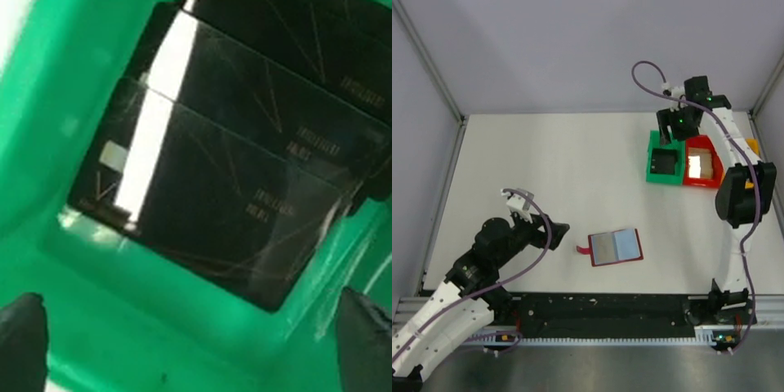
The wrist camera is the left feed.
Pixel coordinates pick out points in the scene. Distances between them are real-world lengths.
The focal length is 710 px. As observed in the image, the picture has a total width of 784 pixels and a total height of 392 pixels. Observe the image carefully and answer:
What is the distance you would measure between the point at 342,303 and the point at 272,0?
0.112 meters

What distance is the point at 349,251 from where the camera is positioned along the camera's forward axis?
0.804ft

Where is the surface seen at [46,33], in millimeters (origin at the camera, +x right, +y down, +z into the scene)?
(-34, -37, 162)

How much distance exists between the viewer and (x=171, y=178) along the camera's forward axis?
0.240 meters

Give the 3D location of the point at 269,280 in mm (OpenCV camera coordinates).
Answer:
(26, 29, 246)

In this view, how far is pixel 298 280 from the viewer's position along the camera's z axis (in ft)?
0.809

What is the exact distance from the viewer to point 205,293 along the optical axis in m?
0.258

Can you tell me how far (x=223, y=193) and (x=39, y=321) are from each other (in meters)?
0.112

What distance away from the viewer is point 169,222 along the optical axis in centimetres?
24.4

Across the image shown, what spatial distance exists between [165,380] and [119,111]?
9.2 centimetres

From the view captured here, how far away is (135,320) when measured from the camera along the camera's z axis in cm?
25.9

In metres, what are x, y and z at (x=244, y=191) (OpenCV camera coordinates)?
(0.016, -0.001, 0.240)

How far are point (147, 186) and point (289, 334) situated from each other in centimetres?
7.5

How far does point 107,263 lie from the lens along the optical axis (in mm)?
262

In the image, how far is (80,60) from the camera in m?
0.186

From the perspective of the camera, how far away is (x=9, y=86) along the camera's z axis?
16.8 centimetres
